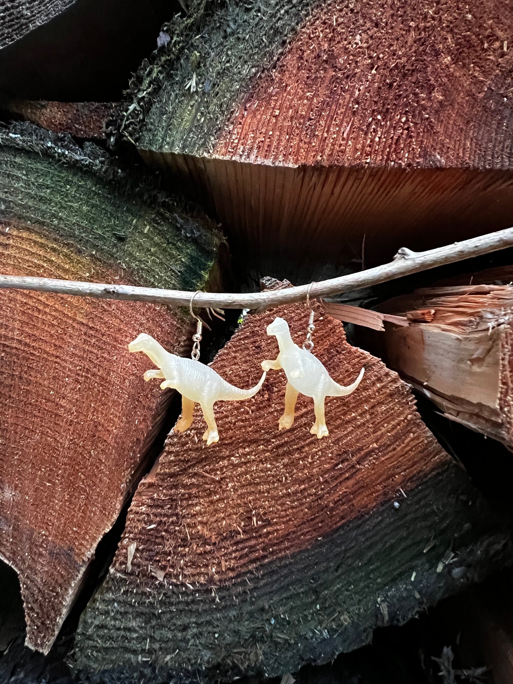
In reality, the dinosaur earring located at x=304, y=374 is 31 millimetres wide.
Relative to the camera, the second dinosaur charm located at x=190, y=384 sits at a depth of 166 millimetres.
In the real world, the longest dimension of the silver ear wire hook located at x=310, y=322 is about 24 millimetres.
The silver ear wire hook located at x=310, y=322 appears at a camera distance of 177 millimetres.
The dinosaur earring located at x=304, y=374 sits 163 millimetres from the camera.
